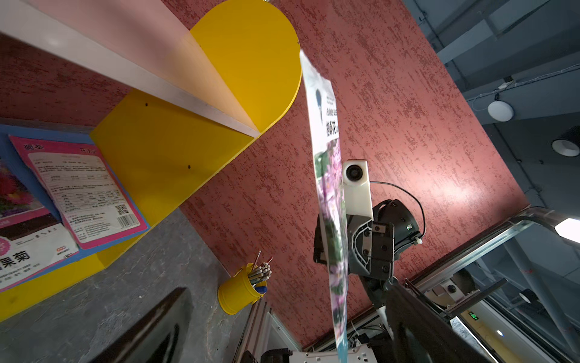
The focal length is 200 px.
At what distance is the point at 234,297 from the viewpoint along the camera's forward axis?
586mm

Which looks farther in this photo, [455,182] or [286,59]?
[455,182]

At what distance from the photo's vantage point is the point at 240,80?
33.6 cm

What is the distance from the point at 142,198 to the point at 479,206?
0.96 meters

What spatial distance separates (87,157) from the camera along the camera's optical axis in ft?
1.13

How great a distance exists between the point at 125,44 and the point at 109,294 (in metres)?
0.47

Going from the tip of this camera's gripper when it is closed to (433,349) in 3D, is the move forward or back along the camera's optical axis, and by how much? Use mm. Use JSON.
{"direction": "back", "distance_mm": 30}

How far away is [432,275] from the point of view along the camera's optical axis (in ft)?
2.28

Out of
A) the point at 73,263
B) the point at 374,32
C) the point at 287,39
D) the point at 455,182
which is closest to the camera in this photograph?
the point at 287,39

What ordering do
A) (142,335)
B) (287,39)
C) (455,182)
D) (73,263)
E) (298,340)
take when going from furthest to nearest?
(298,340) → (455,182) → (73,263) → (287,39) → (142,335)

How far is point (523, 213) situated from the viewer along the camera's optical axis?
0.65m

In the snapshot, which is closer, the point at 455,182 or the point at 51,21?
the point at 51,21

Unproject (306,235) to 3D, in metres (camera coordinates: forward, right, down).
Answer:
(0.737, 0.066, 0.188)

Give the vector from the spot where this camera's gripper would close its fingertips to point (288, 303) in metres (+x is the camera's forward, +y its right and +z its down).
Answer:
(0.685, 0.002, 0.393)

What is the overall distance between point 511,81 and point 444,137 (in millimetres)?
2415

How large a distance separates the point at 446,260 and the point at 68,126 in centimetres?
118.9

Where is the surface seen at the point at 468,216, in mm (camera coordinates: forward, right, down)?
(684, 607, 115)

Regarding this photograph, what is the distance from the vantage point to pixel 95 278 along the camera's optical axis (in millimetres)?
384

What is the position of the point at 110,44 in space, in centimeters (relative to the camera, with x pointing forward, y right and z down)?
(8.9, -7.8, -5.6)

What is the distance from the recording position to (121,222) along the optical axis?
1.092 feet

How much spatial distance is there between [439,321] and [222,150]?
336 mm

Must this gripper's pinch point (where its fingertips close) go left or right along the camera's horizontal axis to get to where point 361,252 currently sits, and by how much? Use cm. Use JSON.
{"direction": "right", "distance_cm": 8.9}

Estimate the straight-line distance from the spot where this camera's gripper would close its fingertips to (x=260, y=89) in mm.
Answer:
306

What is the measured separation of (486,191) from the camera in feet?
2.19

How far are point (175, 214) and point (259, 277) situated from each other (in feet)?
1.10

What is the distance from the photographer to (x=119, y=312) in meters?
0.38

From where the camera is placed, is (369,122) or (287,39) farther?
(369,122)
